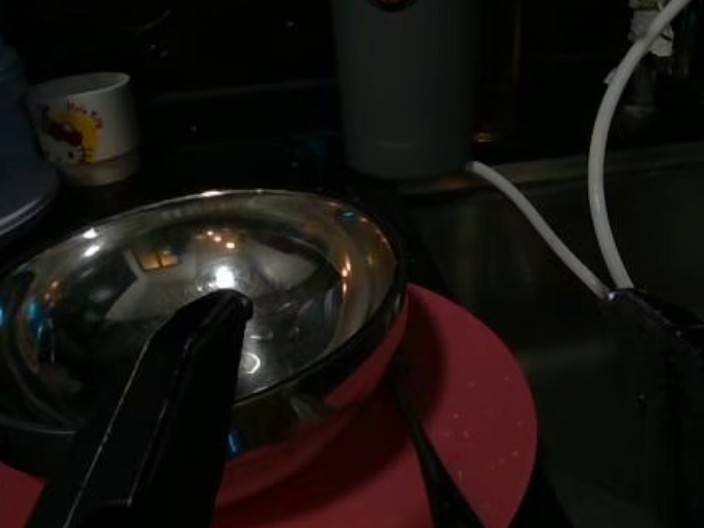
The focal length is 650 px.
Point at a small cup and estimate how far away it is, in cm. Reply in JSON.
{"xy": [81, 113], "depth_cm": 51.8}
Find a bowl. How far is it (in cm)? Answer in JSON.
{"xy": [71, 317], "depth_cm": 25.7}
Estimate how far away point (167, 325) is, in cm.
8.9
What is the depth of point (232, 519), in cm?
23.4
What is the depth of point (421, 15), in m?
0.462
